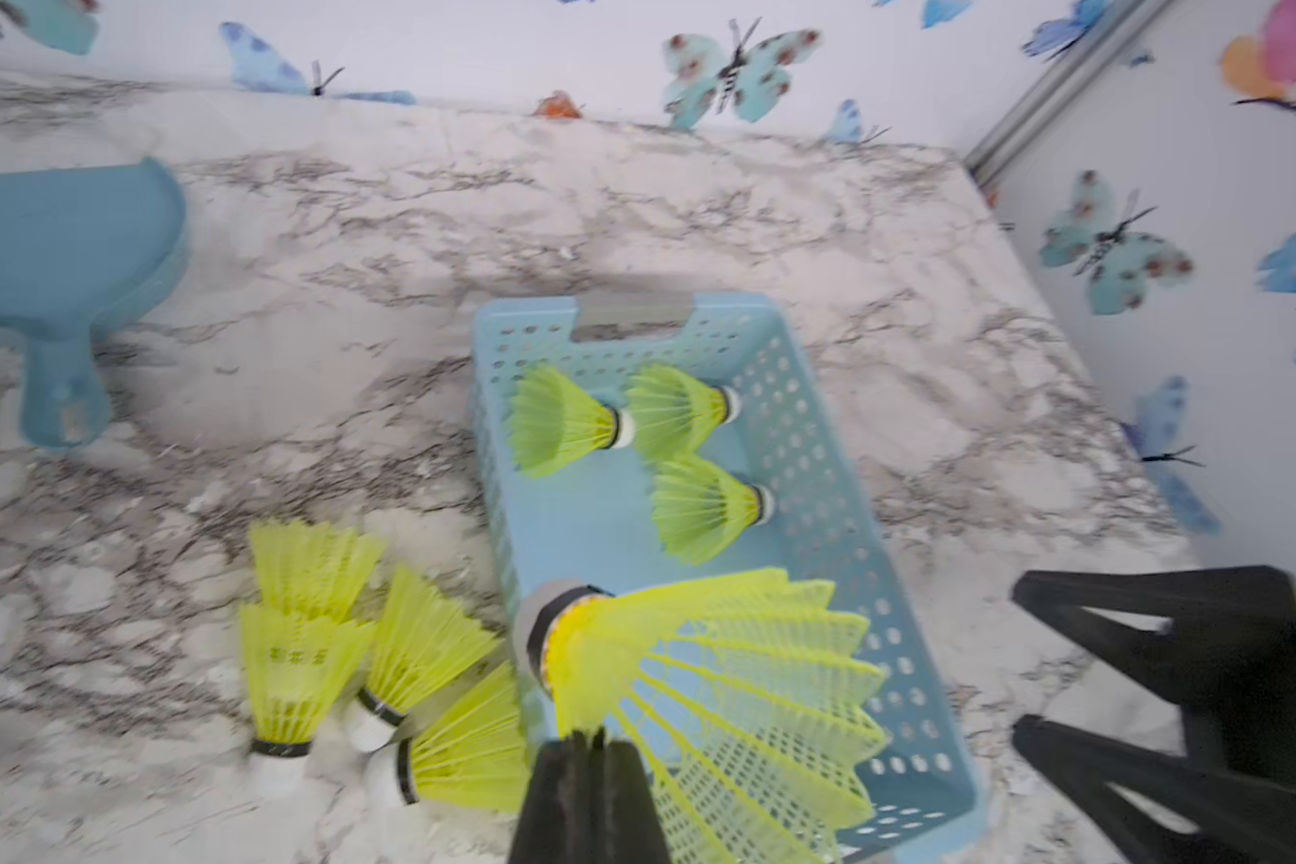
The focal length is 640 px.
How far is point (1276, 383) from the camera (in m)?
0.551
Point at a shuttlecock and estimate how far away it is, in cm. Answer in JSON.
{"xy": [428, 641], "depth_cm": 30.7}
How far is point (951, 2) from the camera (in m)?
0.583
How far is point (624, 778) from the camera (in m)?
0.082
